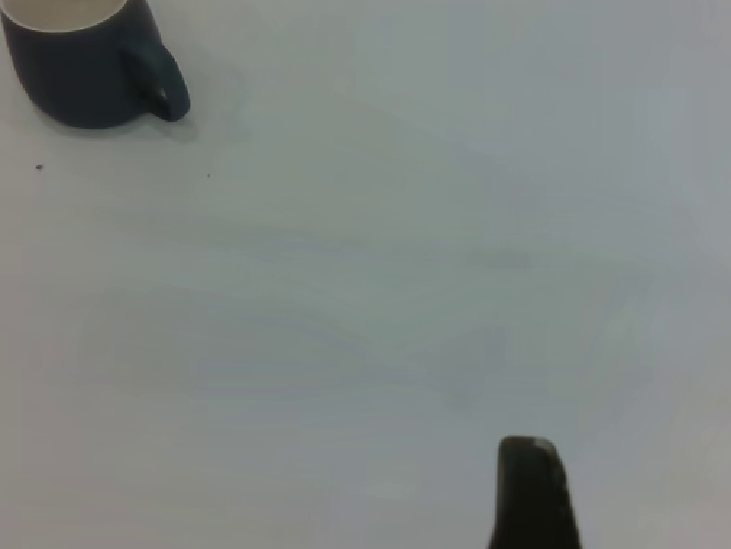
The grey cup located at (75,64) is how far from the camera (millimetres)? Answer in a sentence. The grey cup located at (75,64) has a depth from the camera of 540 mm.
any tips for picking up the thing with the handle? keep it upright, grip the handle or rim gently
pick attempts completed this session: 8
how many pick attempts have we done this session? We've done 8 pick attempts this session.
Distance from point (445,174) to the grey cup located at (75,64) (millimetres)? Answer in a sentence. Point (445,174) lies at a distance from the grey cup located at (75,64) of about 241 mm.
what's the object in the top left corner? a dark mug
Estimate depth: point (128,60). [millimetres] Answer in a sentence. The camera sees point (128,60) at a depth of 550 mm.
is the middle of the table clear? Yes, there's nothing sitting in the middle of it.
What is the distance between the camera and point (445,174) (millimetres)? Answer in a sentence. Point (445,174) has a depth from the camera of 587 mm.
